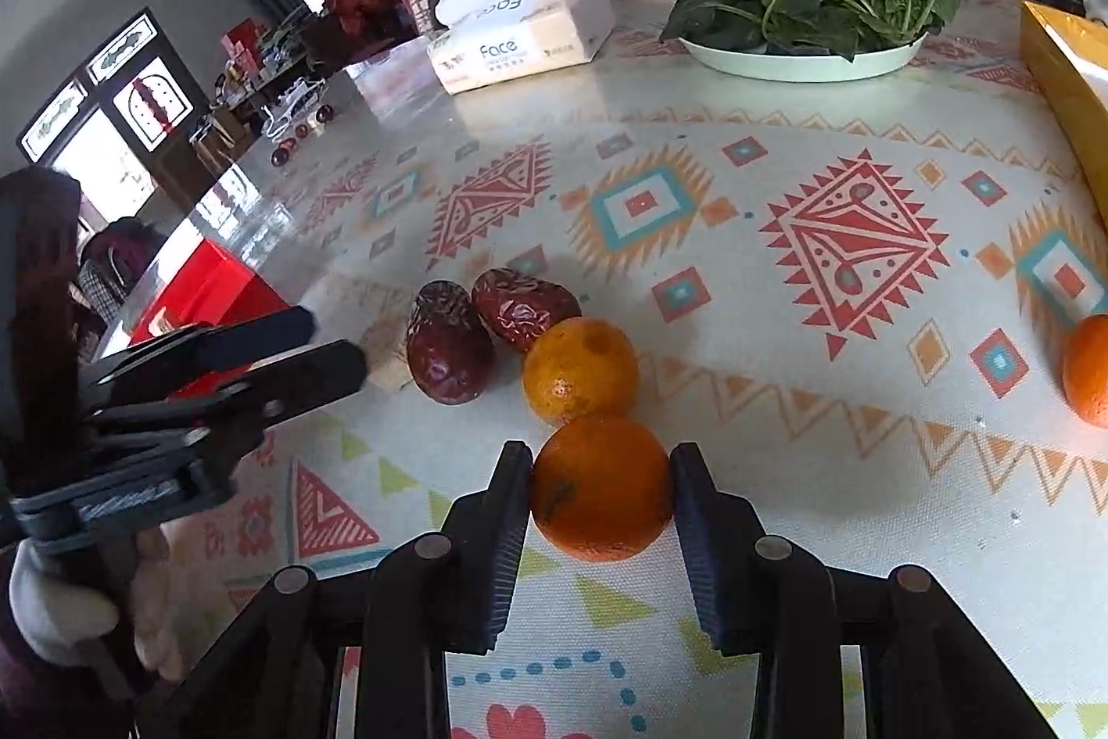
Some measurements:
Which object is larger in real-world size, the tissue box at column 532, row 33 or the orange at column 601, row 484?
[A] the tissue box
[B] the orange
=> [A] the tissue box
the spot where the orange at column 601, row 484 is: what camera-relative move (left/right, up/down, forward/back) gets the tissue box at column 532, row 33 there?
[A] left: 49 mm; down: 257 mm; back: 208 mm
[B] left: 49 mm; up: 257 mm; back: 208 mm
[C] right: 49 mm; up: 257 mm; back: 208 mm
[D] right: 49 mm; down: 257 mm; back: 208 mm
=> [D] right: 49 mm; down: 257 mm; back: 208 mm
camera-relative depth of the dark fruit at column 449, row 343 versus the orange at column 601, row 484: farther or closer?
[A] farther
[B] closer
=> [A] farther
To put the orange at column 601, row 484 at the dark fruit at column 449, row 343, which way in the frame must it move? Pick up or down.
[A] up
[B] down
=> [A] up
